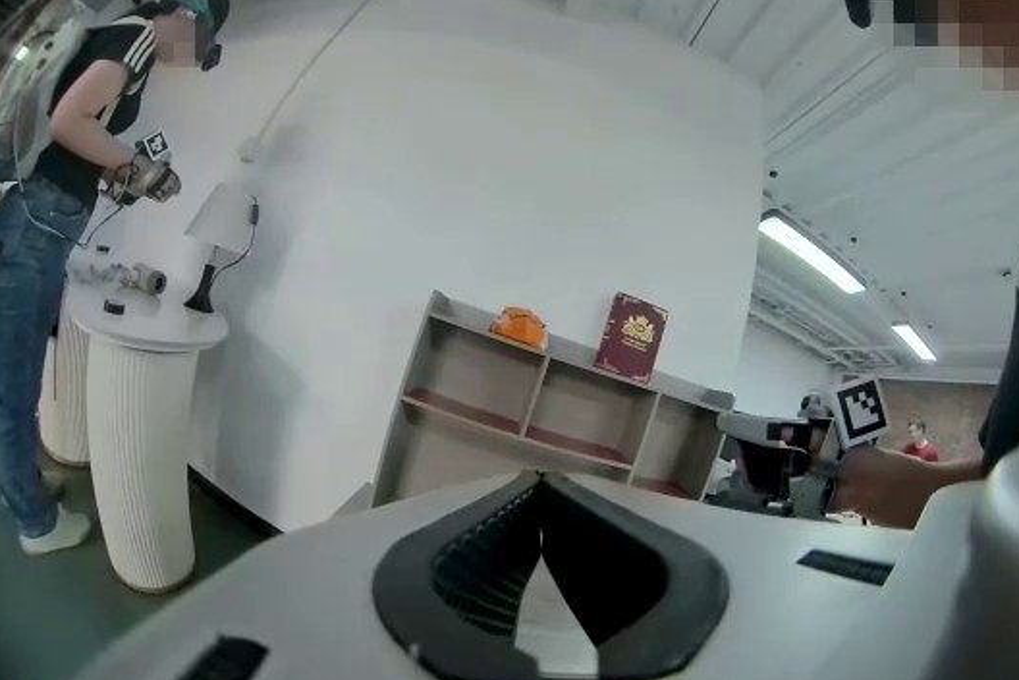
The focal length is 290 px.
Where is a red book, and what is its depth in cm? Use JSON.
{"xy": [635, 339], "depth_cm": 80.0}
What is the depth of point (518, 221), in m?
0.848
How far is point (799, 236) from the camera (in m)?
1.402
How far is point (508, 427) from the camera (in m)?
0.721
